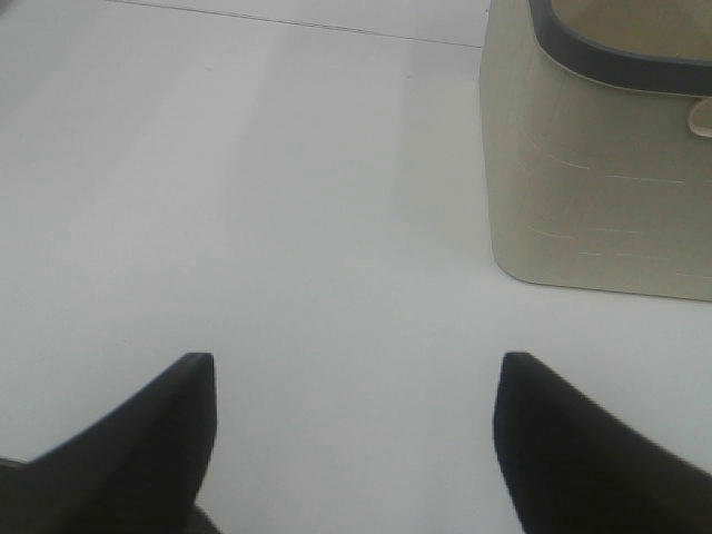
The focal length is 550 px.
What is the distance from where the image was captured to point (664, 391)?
407mm

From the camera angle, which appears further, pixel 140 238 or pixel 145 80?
pixel 145 80

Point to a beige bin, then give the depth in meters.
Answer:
[590, 167], 0.356 meters

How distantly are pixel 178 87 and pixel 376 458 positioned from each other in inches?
17.85

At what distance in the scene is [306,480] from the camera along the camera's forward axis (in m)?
0.353

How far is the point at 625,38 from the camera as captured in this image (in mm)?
599

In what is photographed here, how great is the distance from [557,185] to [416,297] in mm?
141

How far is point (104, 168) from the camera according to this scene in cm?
52.6

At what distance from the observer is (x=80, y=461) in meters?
0.076

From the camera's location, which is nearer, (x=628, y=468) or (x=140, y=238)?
(x=628, y=468)

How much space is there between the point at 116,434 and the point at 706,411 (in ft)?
1.423

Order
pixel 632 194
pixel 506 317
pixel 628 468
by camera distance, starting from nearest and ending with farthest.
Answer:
pixel 628 468
pixel 632 194
pixel 506 317

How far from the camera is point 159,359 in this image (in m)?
0.402

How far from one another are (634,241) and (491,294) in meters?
0.112

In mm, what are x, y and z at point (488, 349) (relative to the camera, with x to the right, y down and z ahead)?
(100, 77, 421)

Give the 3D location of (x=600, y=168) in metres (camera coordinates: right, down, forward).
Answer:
(0.155, -0.050, 0.356)

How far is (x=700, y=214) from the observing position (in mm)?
377

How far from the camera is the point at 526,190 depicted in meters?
0.397
